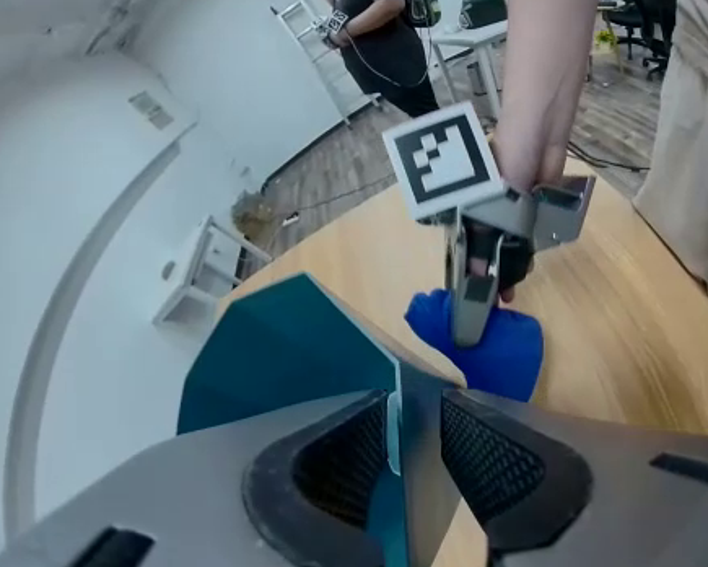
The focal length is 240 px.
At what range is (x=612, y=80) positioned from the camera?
103.0 cm

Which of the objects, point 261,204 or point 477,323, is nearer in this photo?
point 477,323

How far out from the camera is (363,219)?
26.37 inches

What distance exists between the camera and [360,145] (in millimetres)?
2742

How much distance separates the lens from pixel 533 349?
0.597ft

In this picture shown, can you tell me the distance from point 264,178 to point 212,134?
41.72 inches

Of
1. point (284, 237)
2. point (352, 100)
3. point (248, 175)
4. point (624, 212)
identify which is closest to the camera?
point (624, 212)

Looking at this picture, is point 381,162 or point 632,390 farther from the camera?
point 381,162

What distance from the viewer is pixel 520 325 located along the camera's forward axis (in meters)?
0.188

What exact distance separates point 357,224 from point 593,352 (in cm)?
60.7

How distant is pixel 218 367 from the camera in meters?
0.226

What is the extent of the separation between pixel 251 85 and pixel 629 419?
432.8cm

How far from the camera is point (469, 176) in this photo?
0.136 metres

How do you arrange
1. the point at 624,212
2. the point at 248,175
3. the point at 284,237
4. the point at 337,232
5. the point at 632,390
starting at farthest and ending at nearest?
the point at 248,175
the point at 284,237
the point at 337,232
the point at 624,212
the point at 632,390

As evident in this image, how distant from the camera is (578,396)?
0.755 ft

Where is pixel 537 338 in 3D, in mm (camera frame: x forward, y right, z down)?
(182, 165, 53)

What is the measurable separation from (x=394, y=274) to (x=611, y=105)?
240.7cm

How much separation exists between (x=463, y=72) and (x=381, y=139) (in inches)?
62.05

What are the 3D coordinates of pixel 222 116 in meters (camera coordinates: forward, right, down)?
(3.089, -2.018, -2.321)

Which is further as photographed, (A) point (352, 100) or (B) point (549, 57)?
(A) point (352, 100)

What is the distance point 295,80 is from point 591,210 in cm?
389.7

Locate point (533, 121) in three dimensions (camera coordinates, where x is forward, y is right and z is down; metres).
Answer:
(0.124, 0.121, -0.118)

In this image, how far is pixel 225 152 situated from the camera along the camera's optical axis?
346.9 cm
